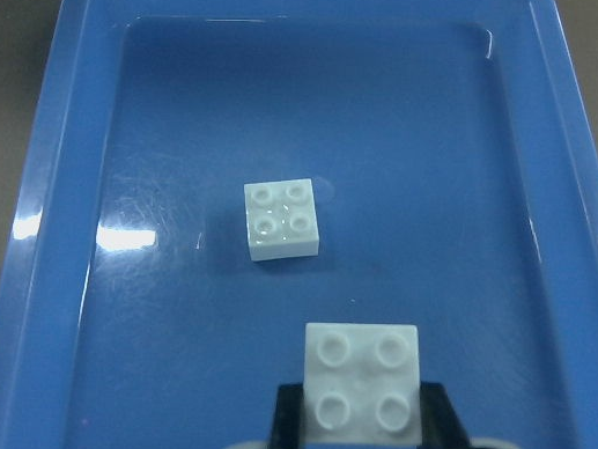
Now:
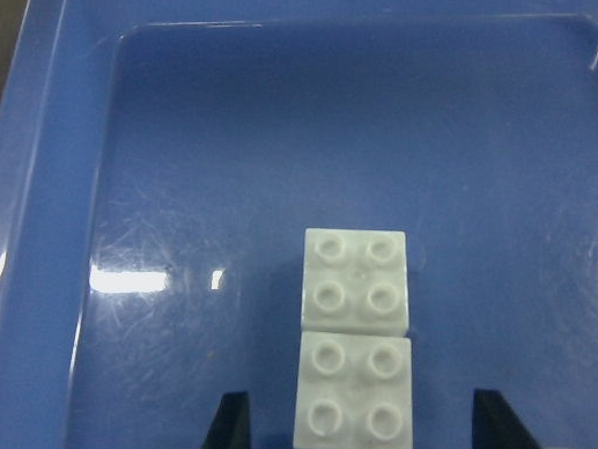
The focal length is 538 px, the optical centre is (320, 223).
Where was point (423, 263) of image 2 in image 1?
[332, 198]
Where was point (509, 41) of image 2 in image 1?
[417, 40]
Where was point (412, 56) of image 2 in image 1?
[343, 49]
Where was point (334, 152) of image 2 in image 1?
[278, 118]
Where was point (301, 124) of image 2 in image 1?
[256, 97]
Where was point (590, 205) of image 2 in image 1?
[455, 164]
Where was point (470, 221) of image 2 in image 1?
[368, 171]
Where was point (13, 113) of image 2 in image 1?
[53, 83]
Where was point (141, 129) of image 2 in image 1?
[140, 95]
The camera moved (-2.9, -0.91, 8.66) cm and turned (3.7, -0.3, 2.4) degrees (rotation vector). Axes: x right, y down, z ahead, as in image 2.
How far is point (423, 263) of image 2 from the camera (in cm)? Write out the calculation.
Match in image 1: (332, 198)
Lens distortion: small
Without the rotation = (332, 198) rotated by (-3.7, 0.3, -2.4) degrees = (334, 232)
Shift in x = 334 - 423 = -89 px
Pixels from centre = 334 - 320 = 14 px
Depth = (focal length * move right - pixels from centre * move ahead) / shift = (538 * (-2.9) - 14 * 8.66) / (-89) = (-1560.2 - 121.24) / (-89) = -1681.44 / (-89) = 18.9 cm
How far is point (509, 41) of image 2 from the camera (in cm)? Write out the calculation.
Match in image 1: (417, 40)
Lens distortion: small
Without the rotation = (417, 40) rotated by (-3.7, 0.3, -2.4) degrees = (411, 74)
Shift in x = 411 - 509 = -98 px
Pixels from centre = 411 - 320 = 91 px
Depth = (focal length * move right - pixels from centre * move ahead) / shift = (538 * (-2.9) - 91 * 8.66) / (-98) = (-1560.2 - 788.06) / (-98) = -2348.26 / (-98) = 24.0 cm
